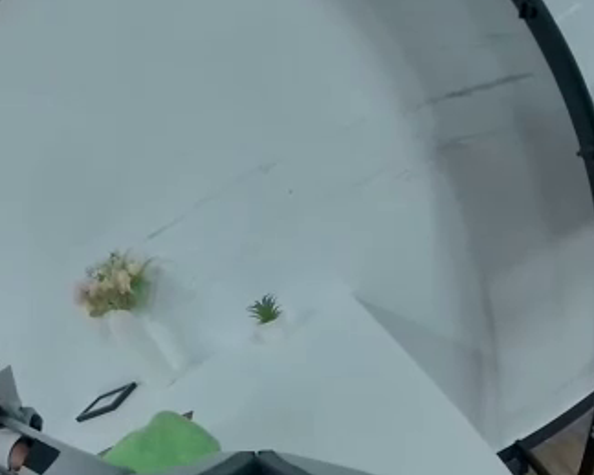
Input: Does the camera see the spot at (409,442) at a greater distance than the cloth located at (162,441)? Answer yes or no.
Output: Yes.
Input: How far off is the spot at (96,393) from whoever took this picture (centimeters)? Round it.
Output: 58
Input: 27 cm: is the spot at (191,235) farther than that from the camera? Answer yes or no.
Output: Yes.
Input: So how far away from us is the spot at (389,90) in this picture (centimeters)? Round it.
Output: 58
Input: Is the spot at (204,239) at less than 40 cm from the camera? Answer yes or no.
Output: No.
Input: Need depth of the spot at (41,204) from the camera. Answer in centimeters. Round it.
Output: 56
